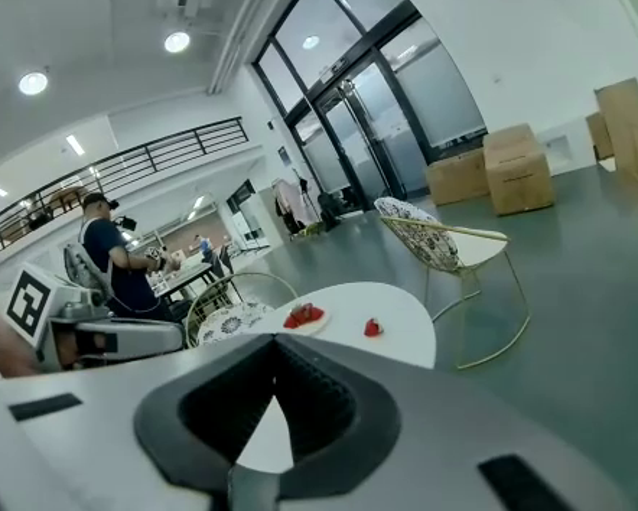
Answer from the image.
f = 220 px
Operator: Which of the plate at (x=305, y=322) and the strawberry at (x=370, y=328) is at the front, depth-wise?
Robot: The strawberry
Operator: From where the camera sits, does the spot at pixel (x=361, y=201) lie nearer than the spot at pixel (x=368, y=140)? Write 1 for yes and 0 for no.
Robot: 0
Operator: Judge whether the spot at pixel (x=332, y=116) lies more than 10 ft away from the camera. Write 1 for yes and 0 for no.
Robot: 1
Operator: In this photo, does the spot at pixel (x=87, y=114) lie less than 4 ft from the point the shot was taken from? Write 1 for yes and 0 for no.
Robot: 0
